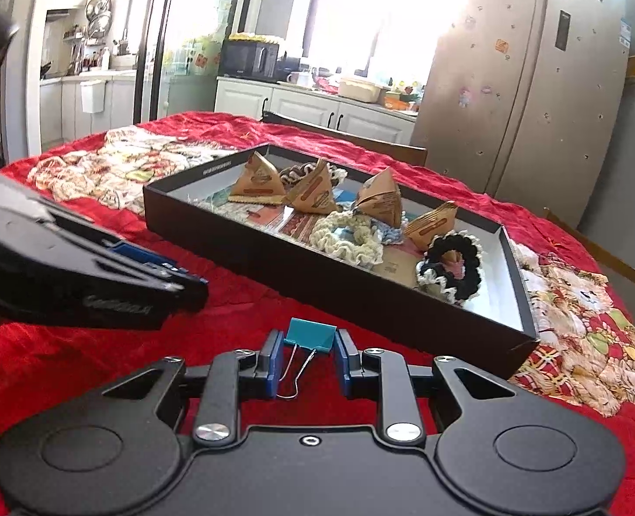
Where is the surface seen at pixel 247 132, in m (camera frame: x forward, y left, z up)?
(0.589, 0.136, 0.244)

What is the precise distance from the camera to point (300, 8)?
1.89m

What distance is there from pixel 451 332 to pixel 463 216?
0.716ft

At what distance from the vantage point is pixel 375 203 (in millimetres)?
289

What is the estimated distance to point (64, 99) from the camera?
238.5cm

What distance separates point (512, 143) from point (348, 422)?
1.44 meters

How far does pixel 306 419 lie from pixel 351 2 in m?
2.56

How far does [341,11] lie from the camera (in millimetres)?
1875

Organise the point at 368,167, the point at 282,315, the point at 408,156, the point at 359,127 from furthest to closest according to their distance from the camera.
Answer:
1. the point at 359,127
2. the point at 408,156
3. the point at 368,167
4. the point at 282,315

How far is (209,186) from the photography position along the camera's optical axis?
327 mm

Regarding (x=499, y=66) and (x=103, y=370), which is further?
(x=499, y=66)

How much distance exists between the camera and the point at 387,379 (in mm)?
80

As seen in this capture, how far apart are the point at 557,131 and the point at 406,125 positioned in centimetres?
84.1

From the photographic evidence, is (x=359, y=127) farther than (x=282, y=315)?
Yes

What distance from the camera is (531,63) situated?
97.5cm

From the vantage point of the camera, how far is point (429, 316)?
0.19 metres

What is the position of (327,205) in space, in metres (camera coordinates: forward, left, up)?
(0.332, -0.011, 0.054)

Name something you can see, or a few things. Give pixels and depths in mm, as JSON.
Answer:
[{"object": "teal binder clip", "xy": [310, 335], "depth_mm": 155}]
